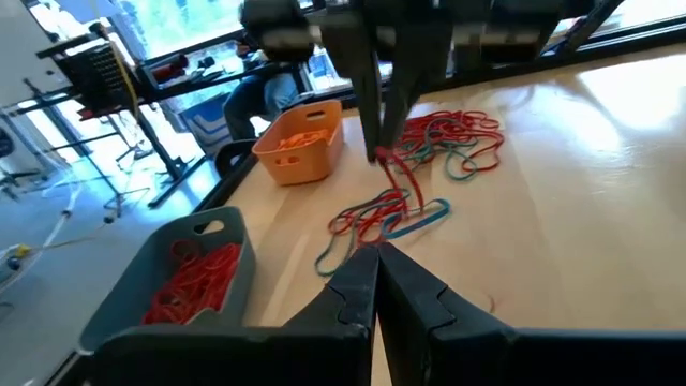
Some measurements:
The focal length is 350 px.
<question>Is the blue basket seen at (151,269) right of the gripper or left of it?</question>
<answer>To reach the blue basket seen at (151,269), the hand has to go left.</answer>
<question>In the hand cam, gripper up or down to aim squarely at the blue basket seen at (151,269)?</question>
<answer>Per the wrist feed, pointing the jaws at the blue basket seen at (151,269) needs a move down.</answer>
<question>How far forward of the tool tip is the orange basket seen at (298,148), along the tool axis (mm)? No need to be exact.</question>
<answer>The approach-axis offset between the TCP and the orange basket seen at (298,148) is 335 millimeters.</answer>
<question>Side offset from my fingertips to the orange basket seen at (298,148) (mm)? No need to be exact.</question>
<answer>Lining my fingers up with the orange basket seen at (298,148) takes a sideways move of 71 millimeters left.</answer>
